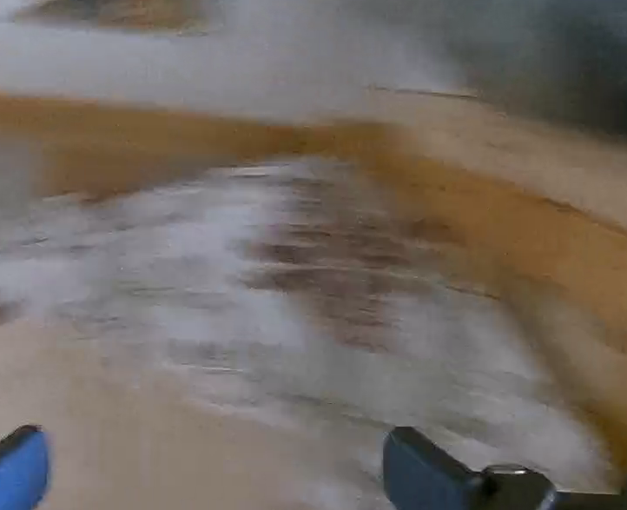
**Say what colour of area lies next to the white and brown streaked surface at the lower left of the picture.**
A plain beige area

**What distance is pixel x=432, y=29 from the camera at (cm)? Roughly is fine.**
Around 56 cm.

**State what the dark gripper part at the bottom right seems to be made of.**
Probably plastic or rubber

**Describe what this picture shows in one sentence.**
A motion-blurred view from a gripper shows a whitish, brown-streaked surface bordered by orange-brown bands, with a plain beige area at the lower left and parts of the gripper along the bottom edge.

